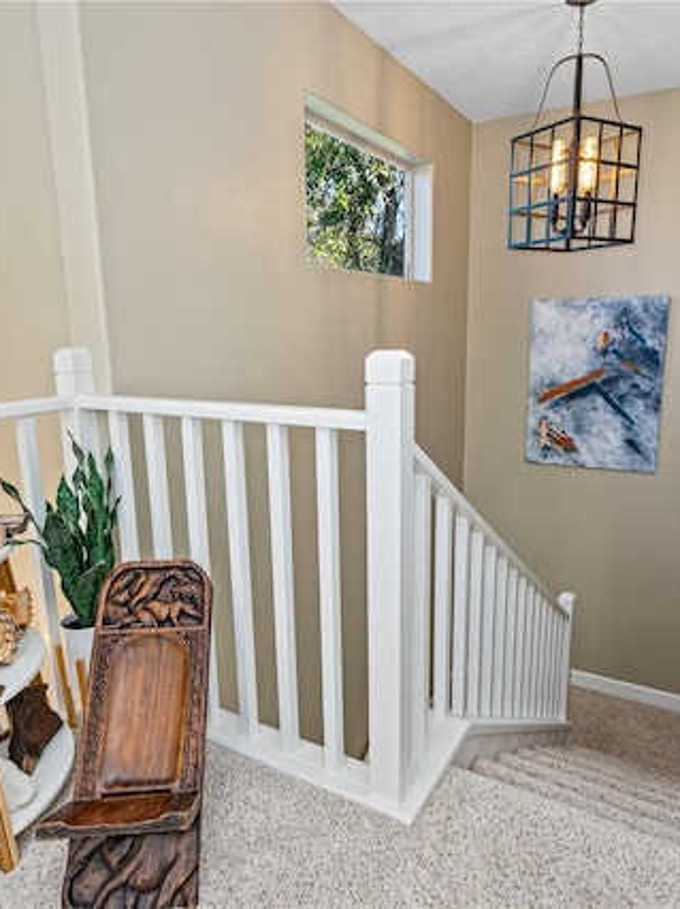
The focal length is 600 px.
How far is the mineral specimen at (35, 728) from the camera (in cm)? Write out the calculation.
Endpoints: (32, 683), (32, 772)
Real span ≈ 23.3 cm
Span in the image = 772 - 683 = 89 px
Depth = focal length · real span / span in the image = 600 · 23.3 / 89 = 157.1 cm
